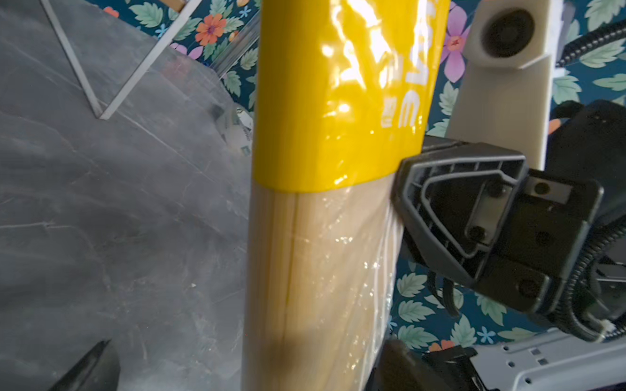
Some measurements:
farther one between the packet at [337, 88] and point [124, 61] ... point [124, 61]
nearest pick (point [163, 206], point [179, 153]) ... point [163, 206]
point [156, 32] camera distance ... 633mm
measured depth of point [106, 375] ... 76mm
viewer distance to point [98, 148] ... 301mm
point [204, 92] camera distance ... 654mm
